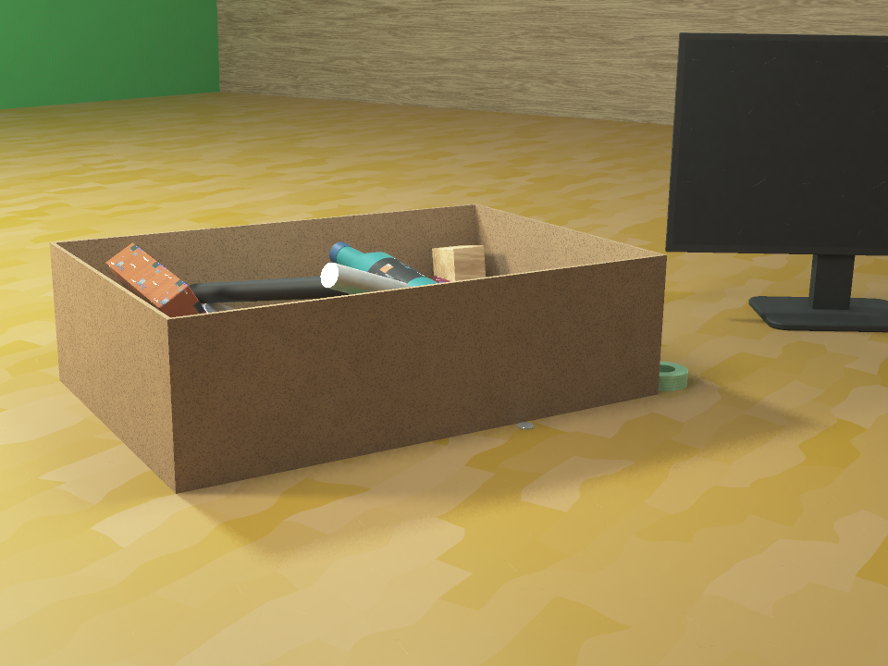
As for the hammer @ (296, 287) and the cube @ (459, 262), the farther away is the cube.
Seen from the camera, pixel (417, 217) lies at a depth of 168 cm.
The z-distance from the camera to pixel (337, 248) is 153 cm.
Weighing pixel (334, 397) against pixel (165, 256) for camera distance, the nearer is pixel (334, 397).
Depth-wise, of pixel (507, 149) and pixel (328, 446), the nearer is pixel (328, 446).
As the crow flies, pixel (165, 256) to the cube @ (459, 262) is 39 cm.
